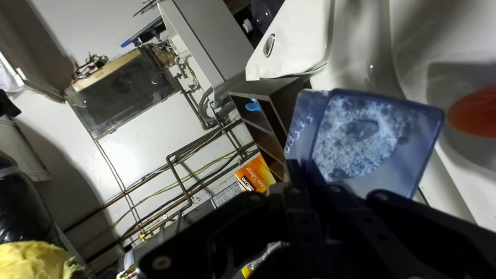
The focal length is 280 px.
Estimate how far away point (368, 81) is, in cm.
25.8
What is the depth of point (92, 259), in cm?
261.4
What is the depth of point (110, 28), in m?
2.815
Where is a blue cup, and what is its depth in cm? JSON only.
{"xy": [405, 161], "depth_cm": 14.8}
